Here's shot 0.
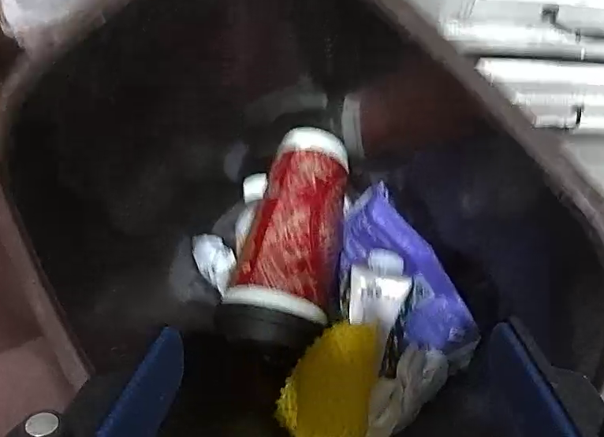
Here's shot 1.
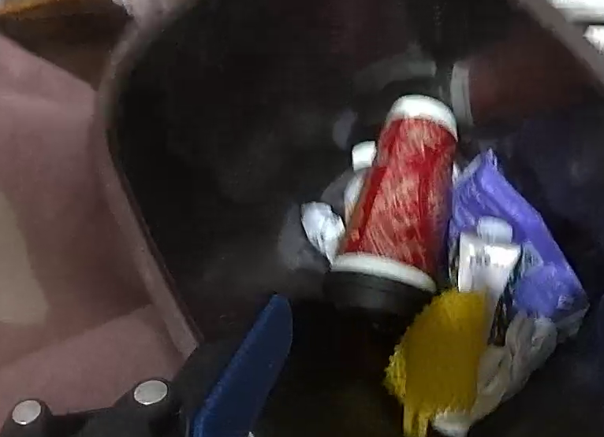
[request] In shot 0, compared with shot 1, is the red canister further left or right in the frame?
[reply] left
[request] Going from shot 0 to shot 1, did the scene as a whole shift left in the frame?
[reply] no
